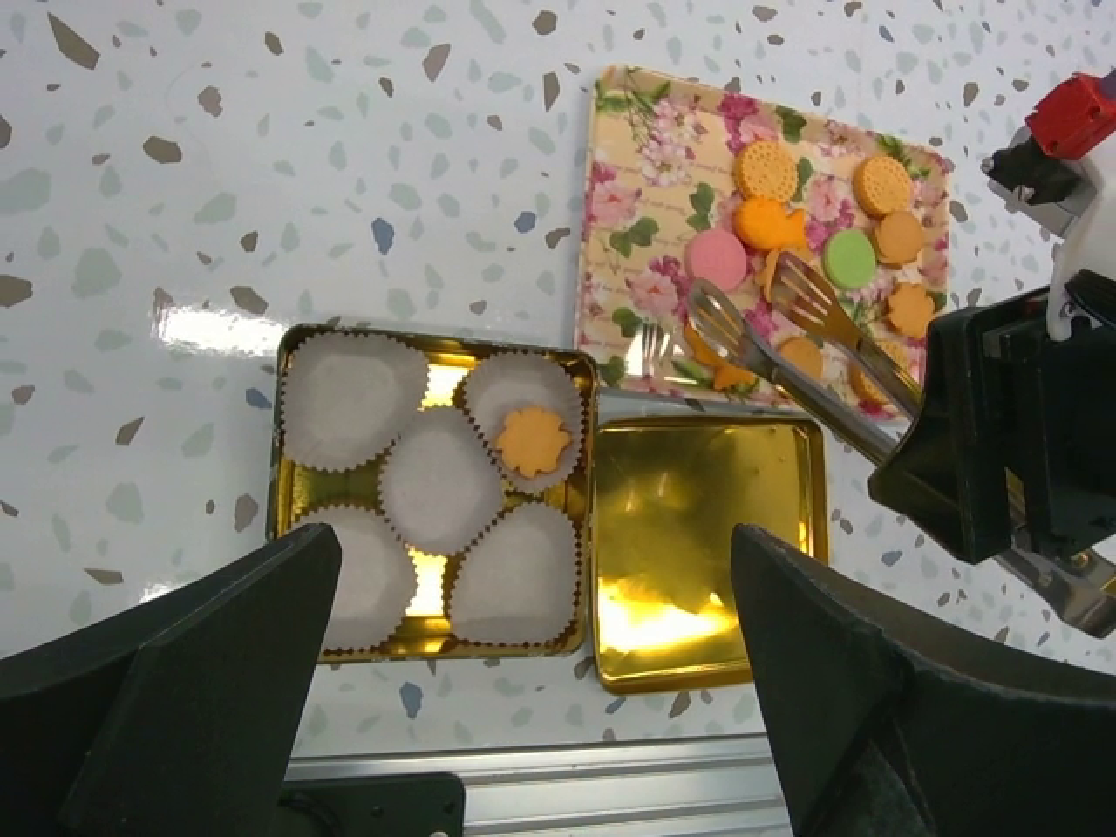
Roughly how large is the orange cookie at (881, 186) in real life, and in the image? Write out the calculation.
Real size ≈ 4.4 cm
Edge pixels: (868, 159), (895, 212)
Size in pixels = √((895 - 868)² + (212 - 159)²) = 59 px
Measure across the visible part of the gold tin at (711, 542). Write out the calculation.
Real size ≈ 17.8 cm
Edge pixels: (711, 417), (711, 686)
Size in pixels = 686 - 417 = 269 px
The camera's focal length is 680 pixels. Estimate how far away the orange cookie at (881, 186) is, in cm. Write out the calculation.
Depth = focal length · real size / size in pixels = 680 · 4.4 / 59 = 50.7 cm
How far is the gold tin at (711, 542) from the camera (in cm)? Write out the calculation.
Depth = focal length · real size / size in pixels = 680 · 17.8 / 269 = 45.0 cm
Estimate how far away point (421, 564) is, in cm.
38.1
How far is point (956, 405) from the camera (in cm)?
25.2
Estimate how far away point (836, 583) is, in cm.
10.5
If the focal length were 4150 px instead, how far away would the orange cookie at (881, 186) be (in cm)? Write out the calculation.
Depth = focal length · real size / size in pixels = 4150 · 4.4 / 59 = 309.5 cm
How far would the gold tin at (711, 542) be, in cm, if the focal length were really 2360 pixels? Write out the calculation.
Depth = focal length · real size / size in pixels = 2360 · 17.8 / 269 = 156.2 cm
